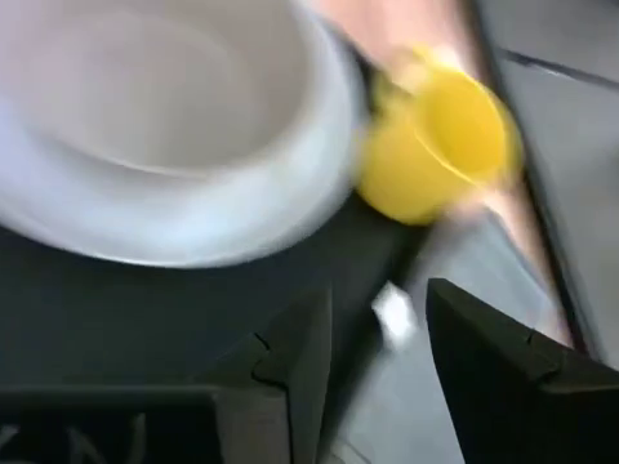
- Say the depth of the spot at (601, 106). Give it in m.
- 2.229 m
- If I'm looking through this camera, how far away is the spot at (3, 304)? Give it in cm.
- 22.1 cm
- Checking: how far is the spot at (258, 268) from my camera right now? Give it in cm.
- 27.8 cm
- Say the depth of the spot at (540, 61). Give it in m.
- 2.130 m
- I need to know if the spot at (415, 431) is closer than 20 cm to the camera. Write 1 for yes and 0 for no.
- 0
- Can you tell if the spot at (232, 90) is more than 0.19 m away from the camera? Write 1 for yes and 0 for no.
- 1
